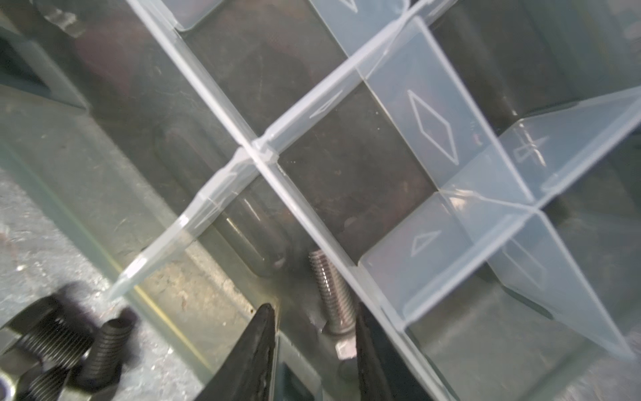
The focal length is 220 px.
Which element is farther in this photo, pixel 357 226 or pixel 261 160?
pixel 357 226

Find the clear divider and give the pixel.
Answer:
(304,208)

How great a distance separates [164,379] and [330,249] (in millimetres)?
139

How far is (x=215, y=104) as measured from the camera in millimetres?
65

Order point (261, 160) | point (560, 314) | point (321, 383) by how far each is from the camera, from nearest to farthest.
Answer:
point (261, 160) < point (560, 314) < point (321, 383)

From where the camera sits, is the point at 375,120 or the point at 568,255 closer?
the point at 568,255

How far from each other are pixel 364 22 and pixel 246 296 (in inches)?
5.44

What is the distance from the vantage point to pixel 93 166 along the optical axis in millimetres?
118

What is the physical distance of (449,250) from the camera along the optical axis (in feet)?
0.284

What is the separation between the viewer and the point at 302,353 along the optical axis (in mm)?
133

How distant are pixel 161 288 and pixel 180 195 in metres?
0.051

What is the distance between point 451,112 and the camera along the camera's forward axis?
8.0cm

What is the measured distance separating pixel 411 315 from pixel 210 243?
103 mm

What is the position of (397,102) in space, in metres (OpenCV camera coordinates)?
(0.039, -0.040, 0.107)

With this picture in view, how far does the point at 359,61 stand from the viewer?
6.8 cm

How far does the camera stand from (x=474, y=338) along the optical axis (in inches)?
5.64

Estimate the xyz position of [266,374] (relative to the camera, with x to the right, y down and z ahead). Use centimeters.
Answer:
(-1.7, 6.0, 7.8)

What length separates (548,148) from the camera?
9.3 centimetres
